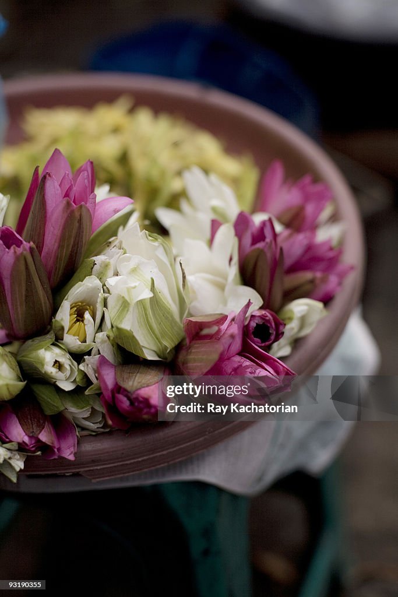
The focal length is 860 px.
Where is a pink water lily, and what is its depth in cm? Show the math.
Position in the image: (64, 215)
Edge pixels: (52, 288), (63, 154)
Size in pixels = sqrt((63 - 52)**2 + (288 - 154)**2) = 134 px
Physical size ~ 8.2 cm
Distance from the camera = focal length * physical size / size in pixels = 860 * 8.2 / 134 = 52.6 cm
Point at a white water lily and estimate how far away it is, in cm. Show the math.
Position in the image: (147, 297)
Edge pixels: (136, 223), (151, 358)
Size in pixels = sqrt((151 - 136)**2 + (358 - 223)**2) = 136 px
Physical size ~ 8.3 cm
Distance from the camera = focal length * physical size / size in pixels = 860 * 8.3 / 136 = 52.5 cm
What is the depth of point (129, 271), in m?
0.51
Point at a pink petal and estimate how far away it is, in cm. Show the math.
Position in the image: (28, 202)
Edge pixels: (18, 233), (38, 167)
Size in pixels = sqrt((38 - 18)**2 + (233 - 167)**2) = 69 px
Physical size ~ 4.5 cm
Distance from the camera = focal length * physical size / size in pixels = 860 * 4.5 / 69 = 56.1 cm
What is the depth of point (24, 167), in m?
0.72
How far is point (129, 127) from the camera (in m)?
0.79
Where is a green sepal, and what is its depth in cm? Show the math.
Position in the image: (107, 231)
Edge pixels: (84, 256), (133, 204)
Size in pixels = sqrt((133 - 84)**2 + (256 - 204)**2) = 71 px
Physical size ~ 4.5 cm
Distance from the camera = focal length * physical size / size in pixels = 860 * 4.5 / 71 = 54.5 cm
